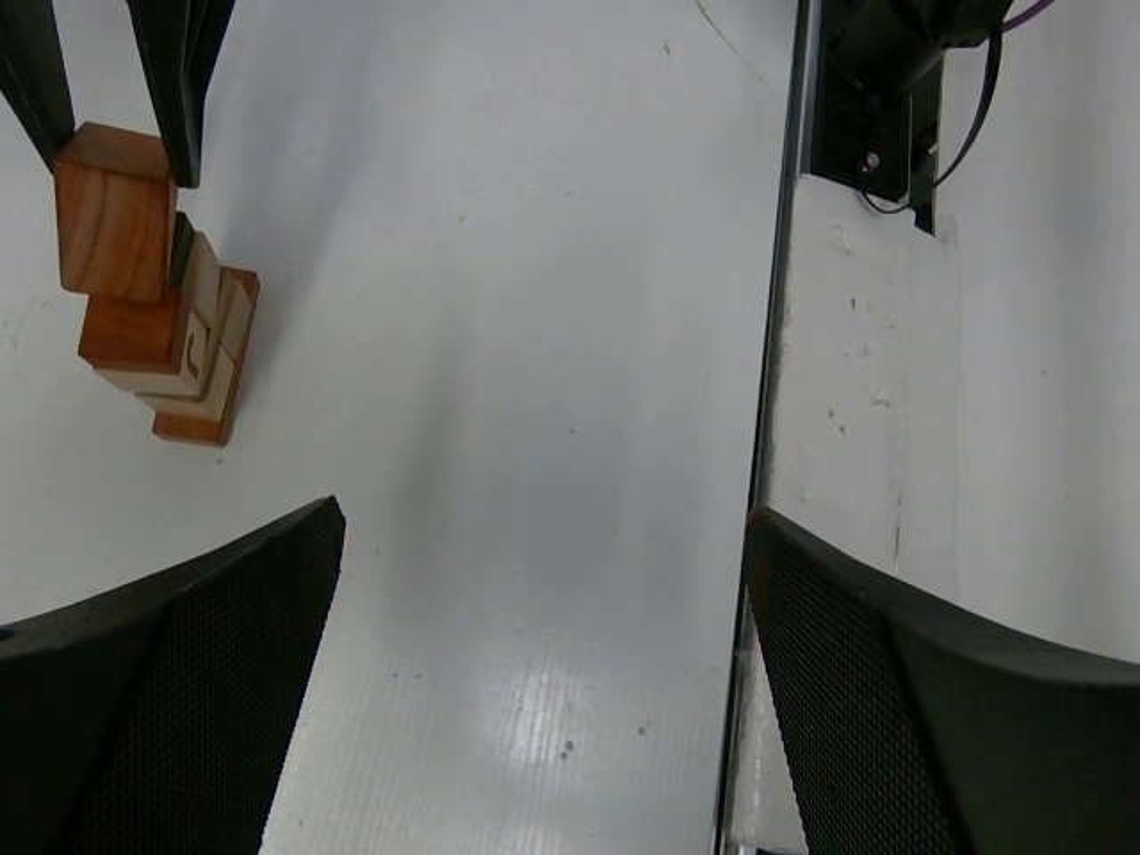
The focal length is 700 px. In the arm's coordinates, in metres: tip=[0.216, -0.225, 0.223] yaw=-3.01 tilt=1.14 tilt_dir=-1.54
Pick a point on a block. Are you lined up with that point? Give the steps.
Block: at (116, 191)
Where the gripper would land if lowered straight down: (463, 567)
Error right in the picture ≈ -0.123 m
Error up in the picture ≈ 0.102 m
Picture right, in the arm's axes = (cos(yaw), sin(yaw)) = (cos(-3.01), sin(-3.01)) = (-0.991, -0.131)
Picture up, in the arm's axes = (-sin(yaw), cos(yaw)) = (0.131, -0.991)
Move = error right × picture right + error up × picture up = -0.123 × (-0.991, -0.131) + 0.102 × (0.131, -0.991) = (0.135, -0.085) m
Goal = tip + move = (0.216, -0.225) + (0.135, -0.085) = (0.351, -0.310) m
Length of the move = √(0.135² + (-0.085)²) = 0.160 m
Lined up (within 0.02 m)? 0.160 ≥ 0.02, so no
